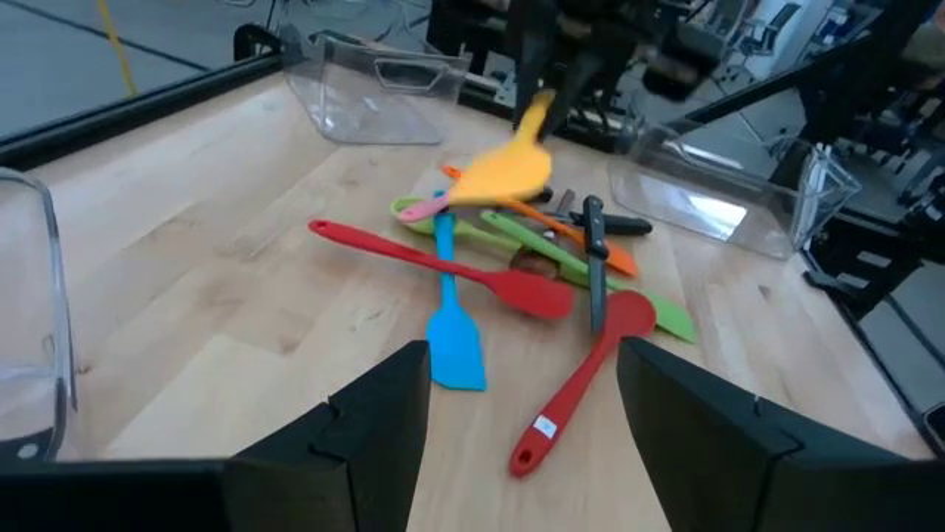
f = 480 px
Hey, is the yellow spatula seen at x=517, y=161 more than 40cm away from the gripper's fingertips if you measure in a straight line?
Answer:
Nope
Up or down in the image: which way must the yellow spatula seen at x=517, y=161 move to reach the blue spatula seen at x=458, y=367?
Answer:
Down
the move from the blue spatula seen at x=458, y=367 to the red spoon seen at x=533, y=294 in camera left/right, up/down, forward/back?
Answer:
Right: 5.5cm / up: 4.4cm / forward: 5.5cm
